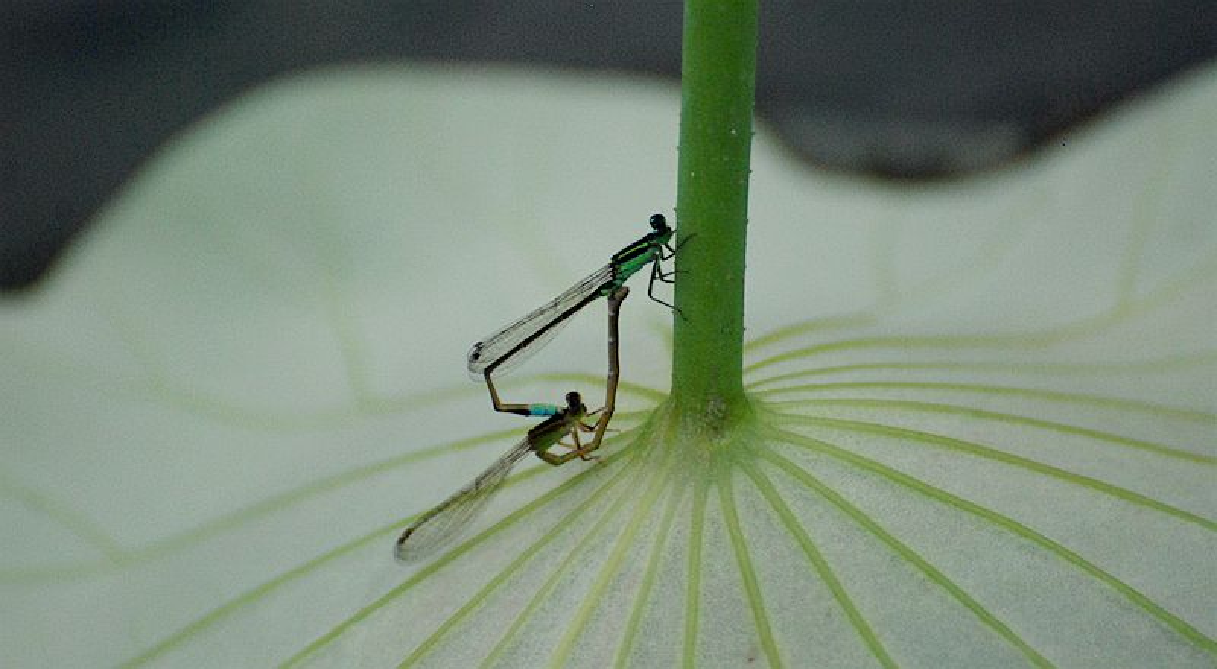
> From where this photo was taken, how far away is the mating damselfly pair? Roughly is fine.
0.19 metres
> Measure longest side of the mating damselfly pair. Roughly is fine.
0.04 metres
